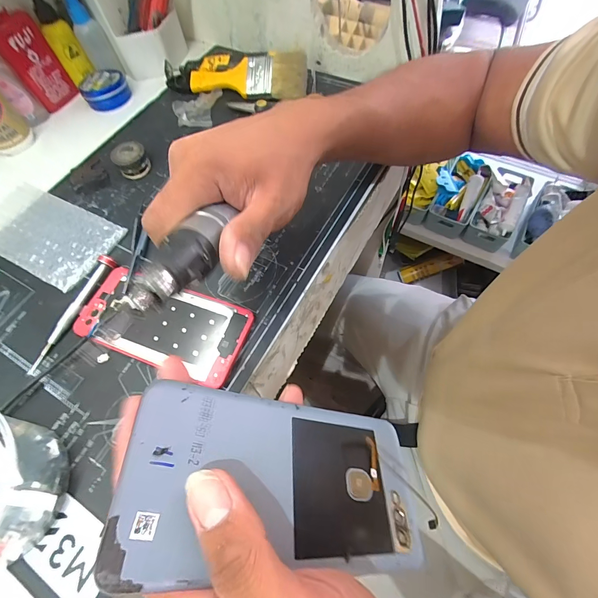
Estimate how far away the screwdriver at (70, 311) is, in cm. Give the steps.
Opposite edges: (112, 259), (26, 373)
Physical span across the line of sight: about 13.1 cm
Span in pixels = sqrt((112 - 26)^2 + (373 - 259)^2) = 143 px
Focal length: about 320 px
Depth = focal length * physical span / span in pixels = 320 * 13.1 / 143 = 29.3 cm
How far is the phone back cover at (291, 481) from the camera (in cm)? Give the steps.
Opposite edges: (94, 561), (419, 532)
Physical span across the line of sight: about 16.0 cm
Span in pixels = sqrt((419 - 94)^2 + (561 - 532)^2) = 326 px
Depth = focal length * physical span / span in pixels = 320 * 16.0 / 326 = 15.7 cm
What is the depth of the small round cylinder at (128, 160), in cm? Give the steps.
Opposite edges: (121, 142), (139, 179)
Physical span across the line of sight: about 4.8 cm
Span in pixels = sqrt((139 - 121)^2 + (179 - 142)^2) = 41 px
Depth = focal length * physical span / span in pixels = 320 * 4.8 / 41 = 37.5 cm
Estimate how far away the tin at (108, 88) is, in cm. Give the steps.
Opposite edges: (79, 91), (131, 91)
Physical span across the line of sight: about 7.2 cm
Span in pixels = 131 - 79 = 52 px
Depth = focal length * physical span / span in pixels = 320 * 7.2 / 52 = 44.3 cm
